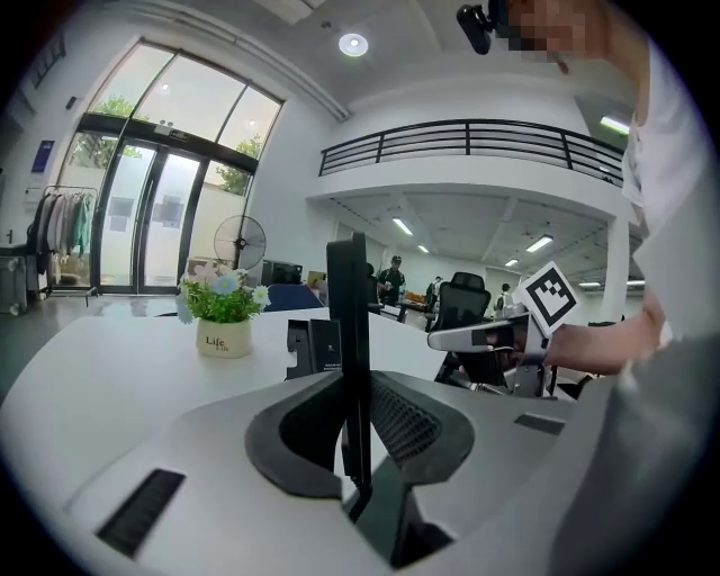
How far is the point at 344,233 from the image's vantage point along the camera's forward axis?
4.896 m

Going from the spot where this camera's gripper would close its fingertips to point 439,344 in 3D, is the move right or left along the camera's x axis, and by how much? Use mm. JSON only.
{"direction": "right", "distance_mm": 102}

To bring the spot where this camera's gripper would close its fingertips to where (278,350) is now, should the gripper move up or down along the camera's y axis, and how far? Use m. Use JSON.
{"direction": "down", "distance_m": 0.100}

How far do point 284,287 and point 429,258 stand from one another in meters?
5.595

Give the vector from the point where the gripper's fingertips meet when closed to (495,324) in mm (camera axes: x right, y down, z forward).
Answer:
(162, -9, 61)

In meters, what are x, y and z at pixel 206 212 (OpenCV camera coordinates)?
(-2.632, -1.348, 2.268)

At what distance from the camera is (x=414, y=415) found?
71 millimetres

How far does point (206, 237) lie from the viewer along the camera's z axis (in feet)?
7.790

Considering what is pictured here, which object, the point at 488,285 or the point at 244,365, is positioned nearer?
the point at 244,365

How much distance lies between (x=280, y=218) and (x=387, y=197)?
7.577 feet

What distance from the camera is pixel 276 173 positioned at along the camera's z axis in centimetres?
291.8

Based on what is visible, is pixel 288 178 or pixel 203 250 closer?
pixel 203 250

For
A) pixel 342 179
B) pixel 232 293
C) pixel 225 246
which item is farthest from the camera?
pixel 342 179

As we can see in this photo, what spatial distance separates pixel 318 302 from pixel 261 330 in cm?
53.7

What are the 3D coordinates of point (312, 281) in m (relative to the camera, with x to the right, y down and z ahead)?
(-1.105, -0.166, 4.206)

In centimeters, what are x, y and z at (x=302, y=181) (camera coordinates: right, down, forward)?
(-122.2, -242.8, 339.6)

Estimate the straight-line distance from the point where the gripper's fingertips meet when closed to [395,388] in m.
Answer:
0.030

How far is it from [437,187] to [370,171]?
116.2cm

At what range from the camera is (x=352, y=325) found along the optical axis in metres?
0.094

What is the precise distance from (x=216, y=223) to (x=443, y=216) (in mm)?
4645

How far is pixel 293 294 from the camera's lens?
2.941 ft

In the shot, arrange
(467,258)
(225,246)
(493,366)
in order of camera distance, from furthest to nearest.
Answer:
(467,258)
(225,246)
(493,366)

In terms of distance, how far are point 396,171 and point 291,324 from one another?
9.336 ft

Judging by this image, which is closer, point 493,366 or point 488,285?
point 493,366

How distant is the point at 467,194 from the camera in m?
2.317

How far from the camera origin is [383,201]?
11.868 ft

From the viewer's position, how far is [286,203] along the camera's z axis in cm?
326.1
